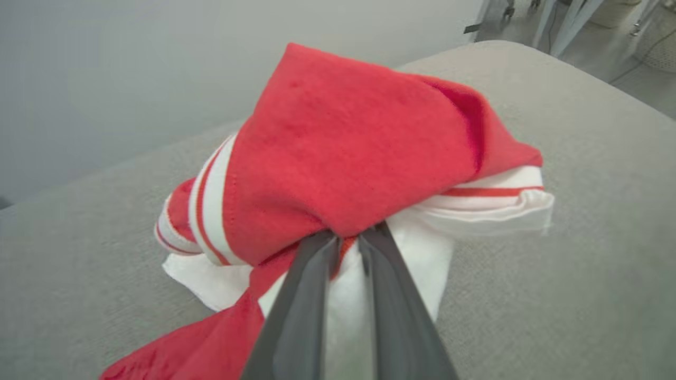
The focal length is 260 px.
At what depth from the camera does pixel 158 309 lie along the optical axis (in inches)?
7.23

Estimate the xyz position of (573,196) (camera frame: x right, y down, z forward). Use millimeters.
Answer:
(254, 17, 269)

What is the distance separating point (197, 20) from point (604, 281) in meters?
0.613

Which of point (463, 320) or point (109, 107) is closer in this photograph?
point (463, 320)

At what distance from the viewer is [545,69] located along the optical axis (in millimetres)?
464

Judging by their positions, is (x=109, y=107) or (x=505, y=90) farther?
(x=109, y=107)

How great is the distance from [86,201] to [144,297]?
0.135m

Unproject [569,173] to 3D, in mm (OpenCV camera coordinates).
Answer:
(267, -8, 289)

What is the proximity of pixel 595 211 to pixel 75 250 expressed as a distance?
1.627 feet

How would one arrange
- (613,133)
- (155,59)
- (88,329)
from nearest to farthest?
(88,329)
(613,133)
(155,59)

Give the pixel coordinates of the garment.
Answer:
[343, 148]

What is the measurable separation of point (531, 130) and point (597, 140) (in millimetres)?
95

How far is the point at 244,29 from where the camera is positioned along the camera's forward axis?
1.479ft

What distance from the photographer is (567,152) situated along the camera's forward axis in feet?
1.023

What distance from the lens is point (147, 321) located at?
0.178 m

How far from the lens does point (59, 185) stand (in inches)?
10.27

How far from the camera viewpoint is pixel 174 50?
43.0cm

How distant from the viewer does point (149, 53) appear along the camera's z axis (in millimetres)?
415
